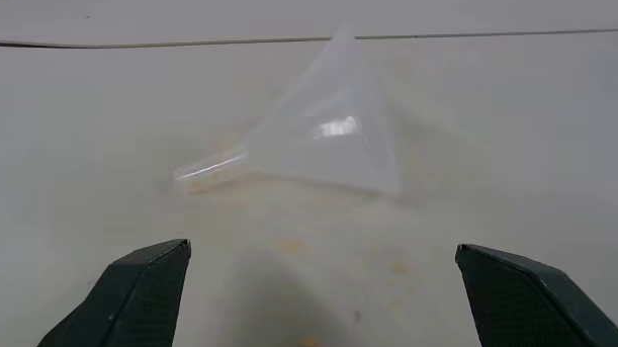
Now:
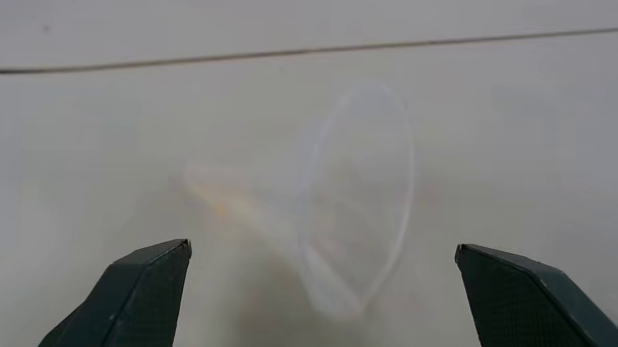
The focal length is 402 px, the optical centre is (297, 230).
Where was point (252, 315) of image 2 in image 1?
[254, 235]
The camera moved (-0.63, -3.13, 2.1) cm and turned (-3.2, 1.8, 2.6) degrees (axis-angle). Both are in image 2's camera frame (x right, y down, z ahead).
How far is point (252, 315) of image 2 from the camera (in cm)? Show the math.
Match in image 1: (254, 235)
Lens distortion: small
Corrected for the turn = (254, 235) rotated by (3.2, -1.8, -2.6) degrees = (241, 215)
Parallax in y = 215 - 315 = -100 px
Pixels from centre = 215 - 230 = -15 px
Depth = (focal length * move down - pixels from centre * move ahead) / parallax = (402 * (-3.13) - (-15) * 2.1) / (-100) = (-1258.26 - (-31.5)) / (-100) = -1226.76 / (-100) = 12.3 cm
